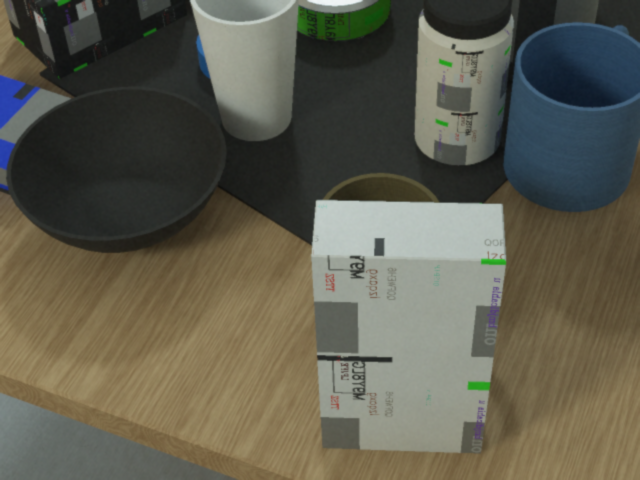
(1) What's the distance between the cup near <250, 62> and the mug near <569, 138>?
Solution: 21.4 cm.
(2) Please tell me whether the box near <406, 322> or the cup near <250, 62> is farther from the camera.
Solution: The cup.
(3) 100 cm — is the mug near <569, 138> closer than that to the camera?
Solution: Yes.
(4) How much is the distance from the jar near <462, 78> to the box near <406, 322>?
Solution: 22.9 cm.
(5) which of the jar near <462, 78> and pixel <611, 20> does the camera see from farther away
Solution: Pixel <611, 20>.
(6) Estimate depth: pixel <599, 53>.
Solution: 78.4 cm.
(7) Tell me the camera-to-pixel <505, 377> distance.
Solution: 69.9 cm.
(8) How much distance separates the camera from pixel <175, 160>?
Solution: 81.2 cm.
